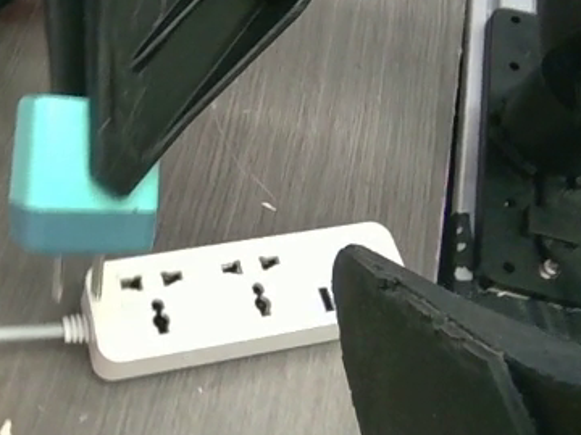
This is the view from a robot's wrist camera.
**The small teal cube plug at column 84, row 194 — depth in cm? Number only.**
18.9

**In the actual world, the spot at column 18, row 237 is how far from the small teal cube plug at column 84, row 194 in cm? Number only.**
2.5

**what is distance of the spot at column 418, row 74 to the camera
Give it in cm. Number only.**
46.7

